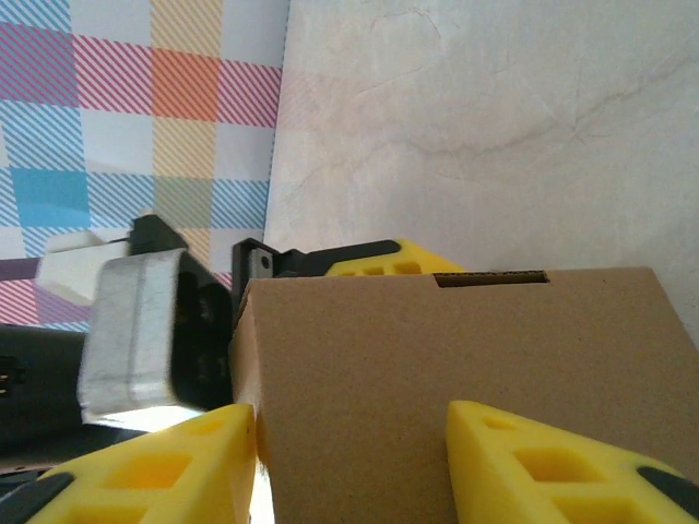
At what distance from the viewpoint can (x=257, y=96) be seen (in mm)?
631

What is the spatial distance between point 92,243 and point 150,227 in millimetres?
24

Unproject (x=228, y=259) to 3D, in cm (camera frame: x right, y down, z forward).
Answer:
(-20.2, -0.7, 75.0)

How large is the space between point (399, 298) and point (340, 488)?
46 millimetres

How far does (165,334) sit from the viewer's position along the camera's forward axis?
104 millimetres

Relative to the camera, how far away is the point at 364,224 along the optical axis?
356 millimetres

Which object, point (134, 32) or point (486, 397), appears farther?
point (134, 32)

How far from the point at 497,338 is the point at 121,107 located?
0.62 meters

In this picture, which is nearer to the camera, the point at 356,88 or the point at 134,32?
the point at 356,88

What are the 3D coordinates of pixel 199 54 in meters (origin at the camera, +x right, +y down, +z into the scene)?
(-0.196, -0.284, 0.576)

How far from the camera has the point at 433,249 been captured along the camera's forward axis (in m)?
0.27

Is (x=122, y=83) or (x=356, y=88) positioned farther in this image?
(x=122, y=83)

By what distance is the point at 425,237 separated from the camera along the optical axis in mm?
276

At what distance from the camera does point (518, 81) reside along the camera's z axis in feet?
0.66

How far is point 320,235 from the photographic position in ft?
1.48

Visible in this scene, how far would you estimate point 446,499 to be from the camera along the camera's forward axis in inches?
3.46

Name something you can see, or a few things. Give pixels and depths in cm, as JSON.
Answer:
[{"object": "cardboard panel", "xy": [459, 361], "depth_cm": 10.6}]

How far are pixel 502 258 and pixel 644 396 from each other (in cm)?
10.6
